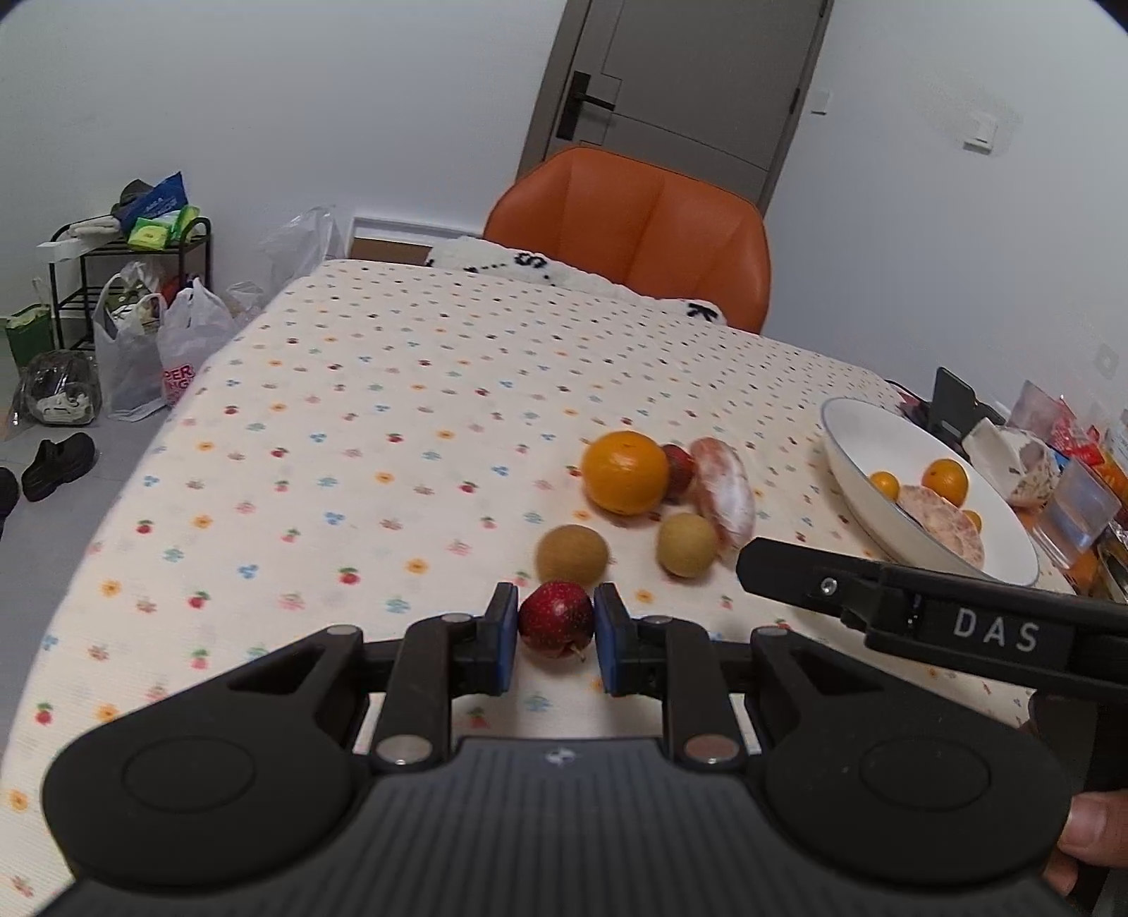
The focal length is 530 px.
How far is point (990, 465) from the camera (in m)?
0.426
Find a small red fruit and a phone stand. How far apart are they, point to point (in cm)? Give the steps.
Small red fruit: pixel (555, 619), depth ~ 14.0 cm
Phone stand: pixel (952, 405), depth ~ 49.0 cm
Difference across the image ~ 47.9 cm
Depth difference = 49.0 - 14.0 = 35.0 cm
Distance = sqrt(difference across the image**2 + depth difference**2) = sqrt(47.9**2 + 35.0**2) = 59.3 cm
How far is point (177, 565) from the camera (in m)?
0.152
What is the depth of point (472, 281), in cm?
47.6
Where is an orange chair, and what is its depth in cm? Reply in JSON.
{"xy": [634, 228], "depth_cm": 83.6}
